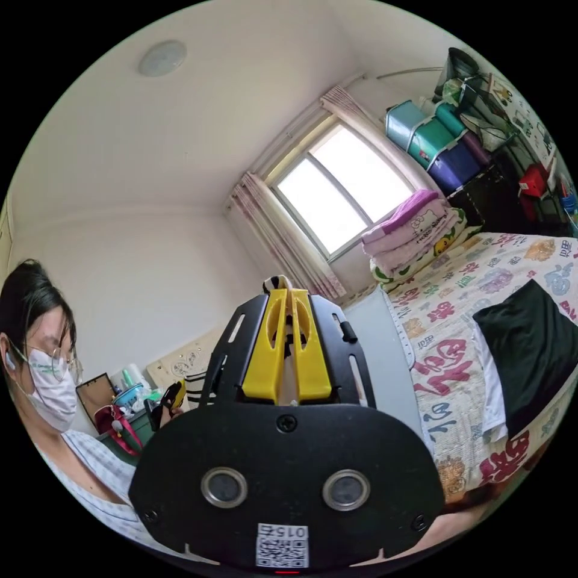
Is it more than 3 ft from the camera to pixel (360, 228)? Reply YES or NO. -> YES
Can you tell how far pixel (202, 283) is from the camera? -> Around 6.7 ft
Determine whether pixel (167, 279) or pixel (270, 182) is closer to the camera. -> Pixel (167, 279)
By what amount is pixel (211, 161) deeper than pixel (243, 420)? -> Around 6.0 ft
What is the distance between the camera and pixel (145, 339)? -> Around 4.1 ft
